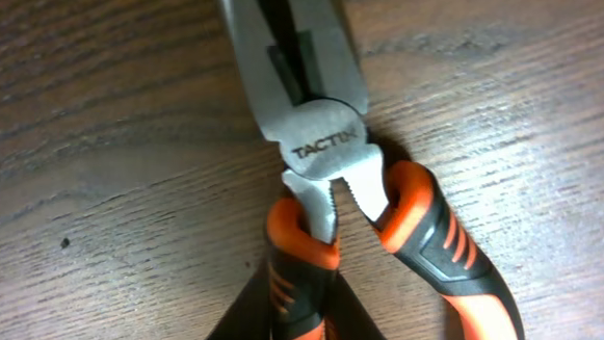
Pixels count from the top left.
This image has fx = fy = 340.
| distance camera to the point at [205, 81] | 0.071 m |
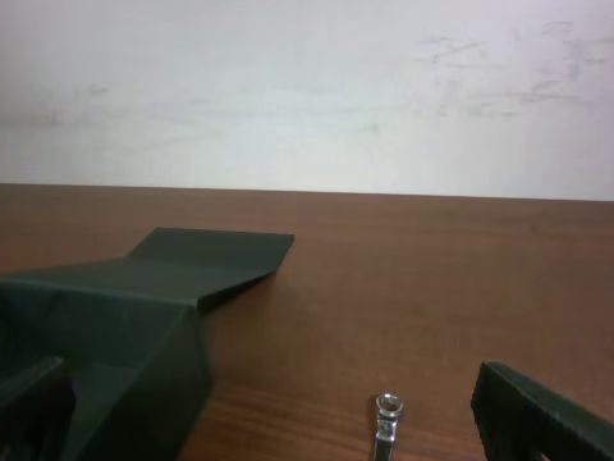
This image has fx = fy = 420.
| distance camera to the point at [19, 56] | 0.673 m |
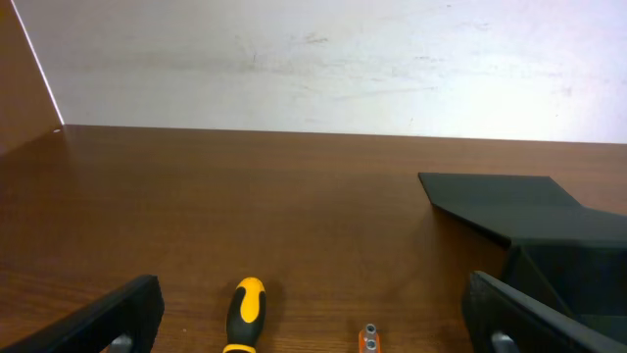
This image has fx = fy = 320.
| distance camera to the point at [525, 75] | 0.556 m |
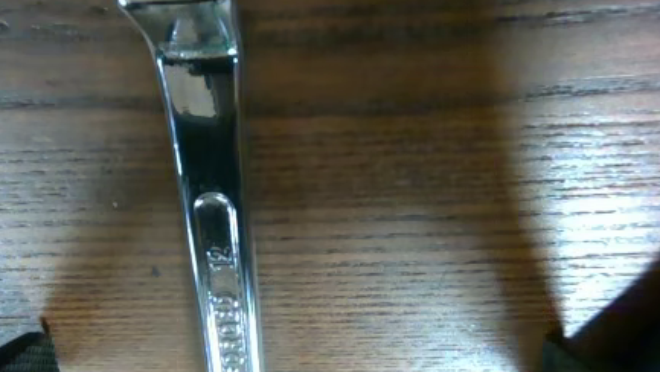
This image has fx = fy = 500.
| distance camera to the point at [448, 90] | 0.074 m |
